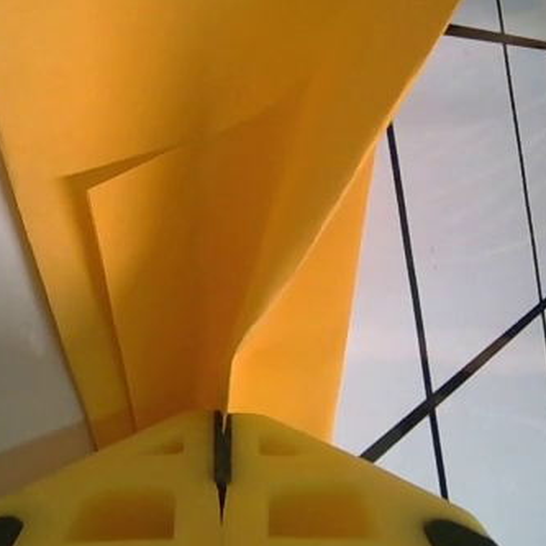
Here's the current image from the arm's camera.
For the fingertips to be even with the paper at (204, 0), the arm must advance 0.053 m.
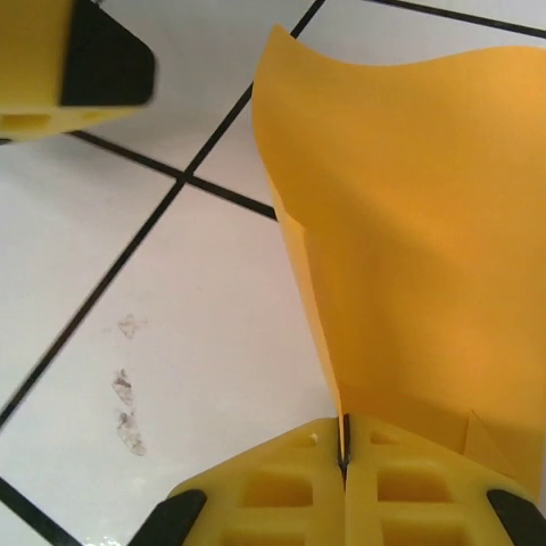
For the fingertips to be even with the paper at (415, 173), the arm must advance 0.059 m.
